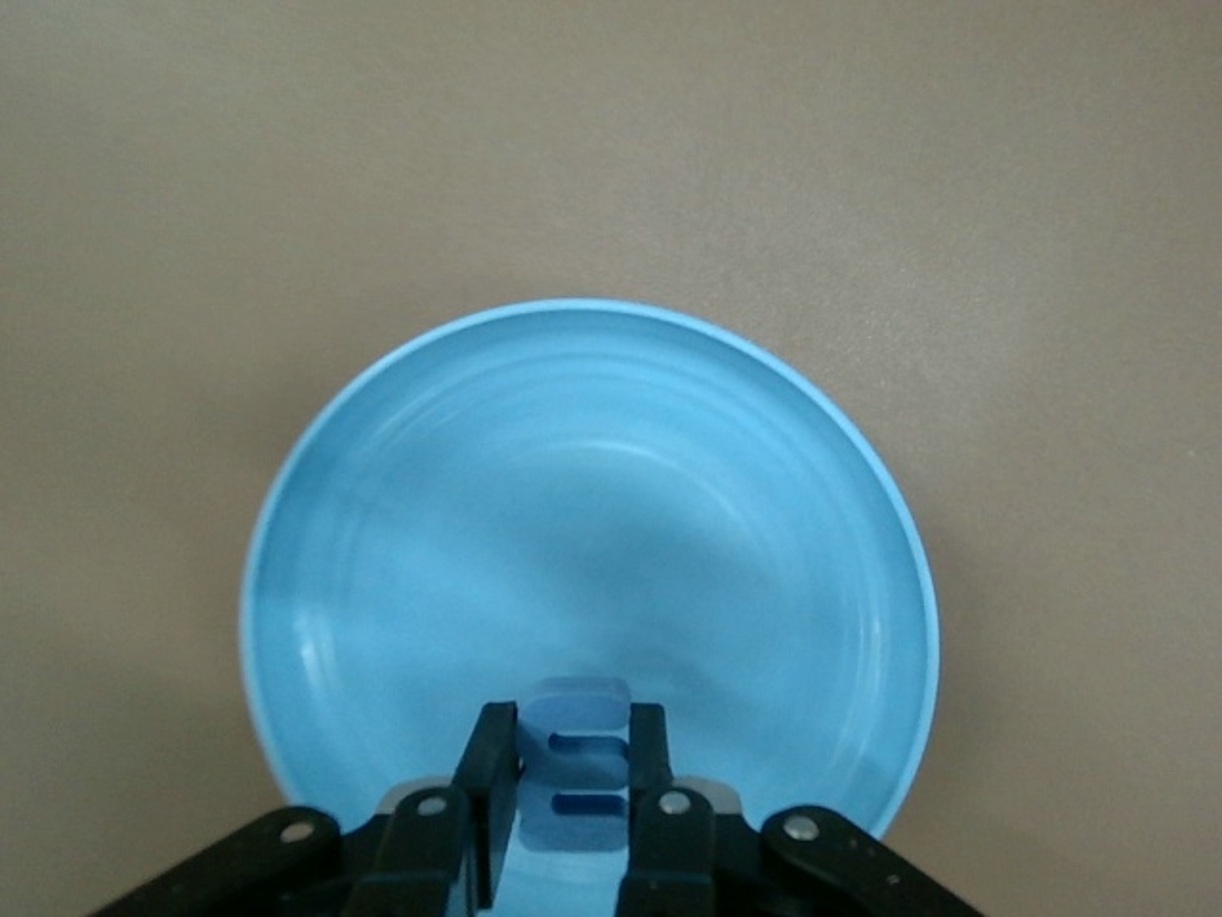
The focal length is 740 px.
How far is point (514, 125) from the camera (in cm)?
21.7
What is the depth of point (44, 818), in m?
0.256
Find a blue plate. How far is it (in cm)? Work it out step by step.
Pixel: (566, 486)
Opposite edges: (249, 562), (929, 569)
Apparent size = √((929 − 249)² + (569 − 562)²) = 680 px
Physical size ≈ 18.9 cm
Distance = focal length × physical size / apparent size = 740 × 18.9 / 680 = 20.6 cm
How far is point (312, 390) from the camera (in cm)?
23.1
